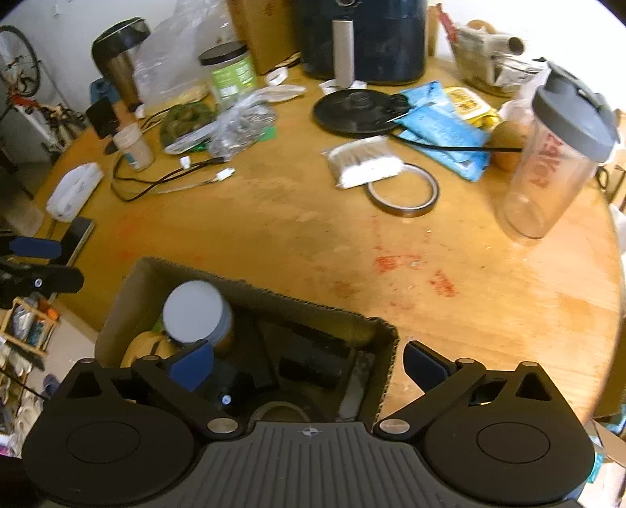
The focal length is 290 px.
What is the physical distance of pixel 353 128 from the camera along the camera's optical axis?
0.37 metres

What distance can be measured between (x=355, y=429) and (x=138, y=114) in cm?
76.1

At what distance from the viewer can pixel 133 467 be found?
4.2 centimetres

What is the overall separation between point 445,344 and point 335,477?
0.24m

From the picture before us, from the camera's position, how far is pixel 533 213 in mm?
230

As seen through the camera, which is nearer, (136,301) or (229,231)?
(136,301)

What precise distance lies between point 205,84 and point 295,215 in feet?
1.36

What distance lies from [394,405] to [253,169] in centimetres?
33.9

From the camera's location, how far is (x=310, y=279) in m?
0.29

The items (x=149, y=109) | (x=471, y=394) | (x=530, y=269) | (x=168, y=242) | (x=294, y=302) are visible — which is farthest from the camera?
(x=149, y=109)

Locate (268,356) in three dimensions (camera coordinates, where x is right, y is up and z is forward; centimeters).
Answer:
(-3.3, -6.4, 25.9)

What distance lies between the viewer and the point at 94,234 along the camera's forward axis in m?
0.39

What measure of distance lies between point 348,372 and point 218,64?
528 mm

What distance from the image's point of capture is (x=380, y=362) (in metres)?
0.21

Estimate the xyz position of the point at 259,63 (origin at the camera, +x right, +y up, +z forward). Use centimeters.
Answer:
(-9.8, 47.9, 50.1)

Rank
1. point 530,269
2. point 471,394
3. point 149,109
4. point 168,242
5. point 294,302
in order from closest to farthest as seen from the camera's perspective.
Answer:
point 471,394 < point 294,302 < point 530,269 < point 168,242 < point 149,109

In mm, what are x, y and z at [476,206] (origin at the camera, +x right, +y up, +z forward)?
(206, 94, 303)

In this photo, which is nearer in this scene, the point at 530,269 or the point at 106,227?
the point at 530,269

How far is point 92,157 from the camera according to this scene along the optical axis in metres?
0.53

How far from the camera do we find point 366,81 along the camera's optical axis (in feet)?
1.46

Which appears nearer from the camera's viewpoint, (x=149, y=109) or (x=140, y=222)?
(x=140, y=222)

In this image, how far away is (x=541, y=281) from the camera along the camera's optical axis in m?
0.25

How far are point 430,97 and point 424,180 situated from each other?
0.17 m
